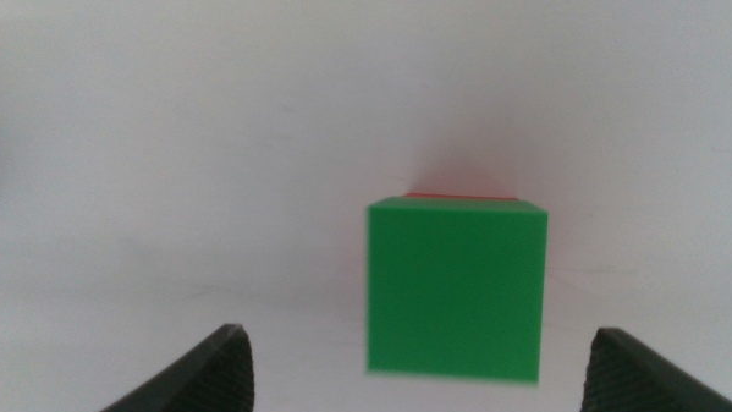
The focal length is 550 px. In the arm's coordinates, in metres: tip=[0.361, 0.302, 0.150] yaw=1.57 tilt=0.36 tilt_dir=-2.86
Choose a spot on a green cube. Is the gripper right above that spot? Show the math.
Green cube: at (455, 287)
Where the gripper would land: (419, 345)
Error right in the picture ≈ 0.009 m
Error up in the picture ≈ 0.015 m
Picture right, in the arm's axes = (cos(yaw), sin(yaw)) = (cos(1.57), sin(1.57)) = (0.001, 1.000)
Picture up, in the arm's axes = (-sin(yaw), cos(yaw)) = (-1.000, 0.001)
Move = error right × picture right + error up × picture up = 0.009 × (0.001, 1.000) + 0.015 × (-1.000, 0.001) = (-0.015, 0.009) m
Target = tip + move = (0.361, 0.302) + (-0.015, 0.009) = (0.346, 0.311) m
Length of the move = √((-0.015)² + 0.009²) = 0.017 m
Lined up (within 0.02 m)? 0.017 < 0.02, so yes
